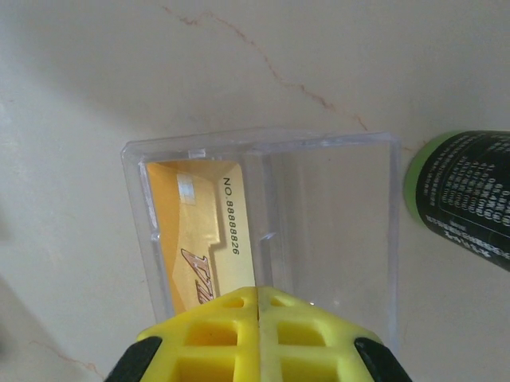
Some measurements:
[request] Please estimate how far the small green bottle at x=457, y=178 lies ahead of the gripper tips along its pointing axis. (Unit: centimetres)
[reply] 4cm
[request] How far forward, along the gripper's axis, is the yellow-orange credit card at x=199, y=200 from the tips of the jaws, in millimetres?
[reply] 25mm
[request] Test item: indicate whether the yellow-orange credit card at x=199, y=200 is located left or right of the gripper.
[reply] Left
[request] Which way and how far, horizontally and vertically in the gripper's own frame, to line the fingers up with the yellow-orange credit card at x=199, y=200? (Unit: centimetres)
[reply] 2cm to the left / 2cm up
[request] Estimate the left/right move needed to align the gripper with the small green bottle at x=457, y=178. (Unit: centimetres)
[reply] 7cm to the right
